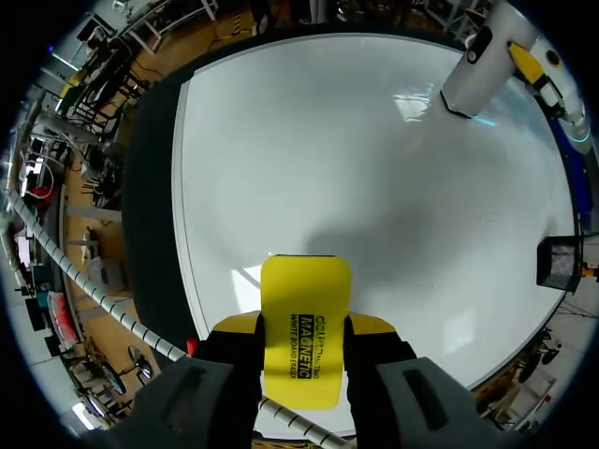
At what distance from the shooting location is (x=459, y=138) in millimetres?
165

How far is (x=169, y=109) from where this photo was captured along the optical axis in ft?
0.676

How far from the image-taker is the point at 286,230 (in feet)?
0.586

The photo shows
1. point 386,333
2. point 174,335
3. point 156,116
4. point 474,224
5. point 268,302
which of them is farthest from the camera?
point 156,116

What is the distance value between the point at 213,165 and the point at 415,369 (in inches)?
9.04

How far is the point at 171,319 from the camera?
18.7cm

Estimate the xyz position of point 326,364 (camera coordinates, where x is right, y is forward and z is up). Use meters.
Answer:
(0.012, 0.088, -0.073)

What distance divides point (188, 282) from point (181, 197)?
0.095 meters

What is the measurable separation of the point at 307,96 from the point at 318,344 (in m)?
0.229

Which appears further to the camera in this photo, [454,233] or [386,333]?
[454,233]

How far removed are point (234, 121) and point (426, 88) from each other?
249 millimetres

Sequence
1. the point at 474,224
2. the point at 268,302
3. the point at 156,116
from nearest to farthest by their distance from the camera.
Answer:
the point at 268,302 < the point at 474,224 < the point at 156,116

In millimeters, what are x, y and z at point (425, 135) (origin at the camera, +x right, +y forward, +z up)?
(134, 170, 104)

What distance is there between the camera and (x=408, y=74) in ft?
0.574

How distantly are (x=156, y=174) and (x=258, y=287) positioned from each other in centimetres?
20.0

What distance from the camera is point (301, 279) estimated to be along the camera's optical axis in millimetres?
96

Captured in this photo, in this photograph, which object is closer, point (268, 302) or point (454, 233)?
point (268, 302)

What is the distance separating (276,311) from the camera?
0.093m

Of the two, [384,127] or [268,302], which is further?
[384,127]

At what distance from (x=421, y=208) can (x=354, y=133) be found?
10.0 centimetres

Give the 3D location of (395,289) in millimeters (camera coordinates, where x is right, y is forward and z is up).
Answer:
(86, 166, -57)

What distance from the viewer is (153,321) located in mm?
191

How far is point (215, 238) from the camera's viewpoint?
185 millimetres
